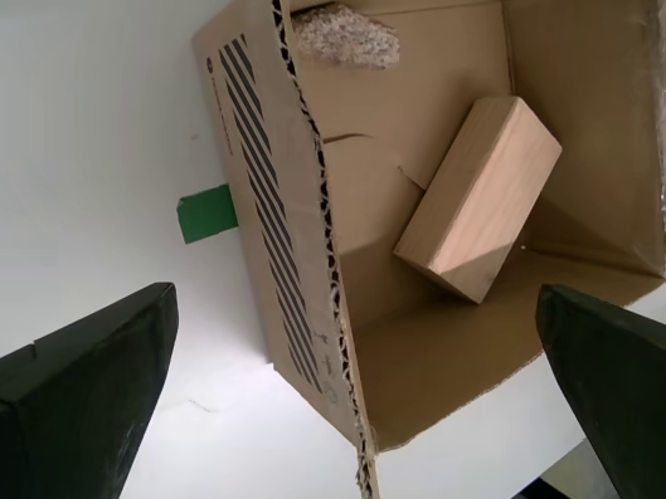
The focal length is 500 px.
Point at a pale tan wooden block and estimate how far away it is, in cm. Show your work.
Location: (468, 219)
Edges: (436, 280), (528, 109)
Size in pixels = √((528 − 436)² + (280 − 109)²) = 194 px
Physical size ≈ 12.5 cm
Distance = focal length × physical size / size in pixels = 500 × 12.5 / 194 = 32.2 cm
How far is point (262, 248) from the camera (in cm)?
25.6
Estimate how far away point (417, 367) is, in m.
0.274
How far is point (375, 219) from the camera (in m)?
0.324
